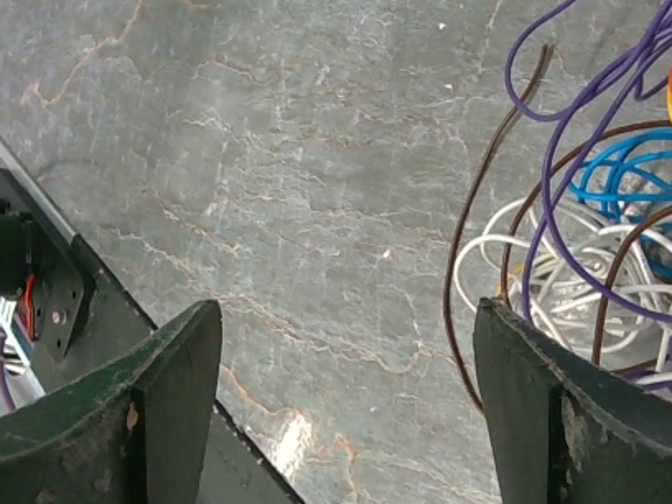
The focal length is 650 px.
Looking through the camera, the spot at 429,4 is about 26.4 centimetres away.
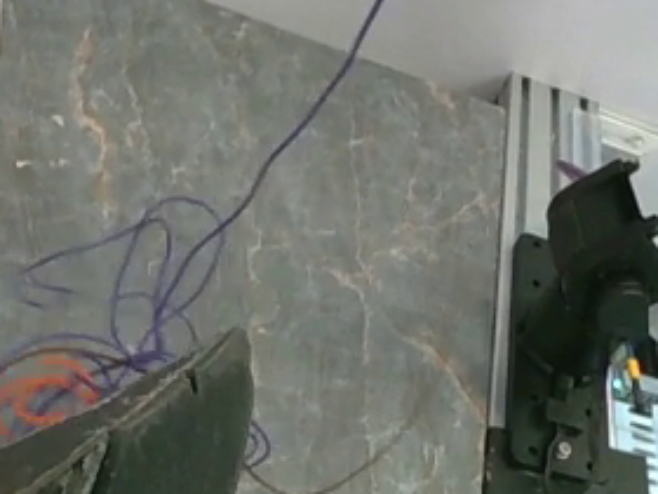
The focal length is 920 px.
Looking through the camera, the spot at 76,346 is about 54.5 centimetres away.
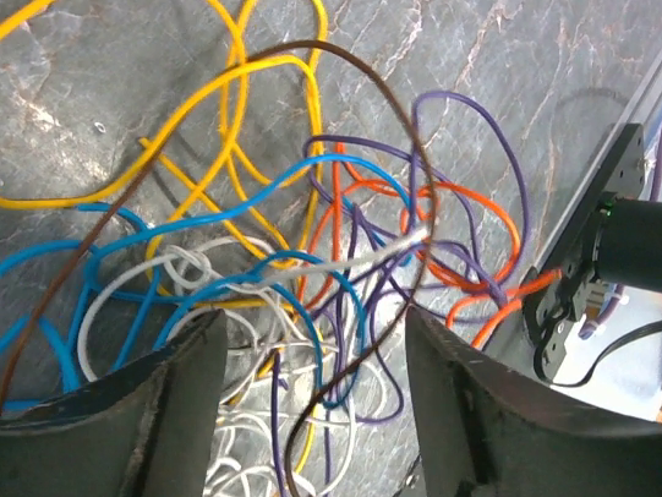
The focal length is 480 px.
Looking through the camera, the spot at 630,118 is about 39.3 centimetres away.
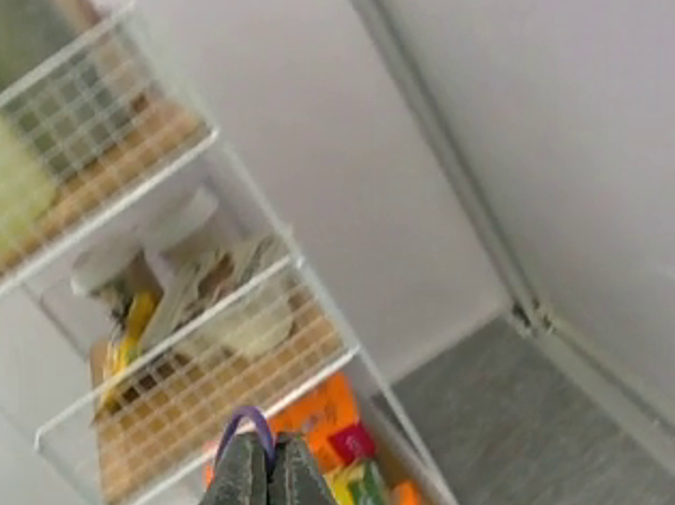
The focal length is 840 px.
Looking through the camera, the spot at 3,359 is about 85.2 centimetres away.
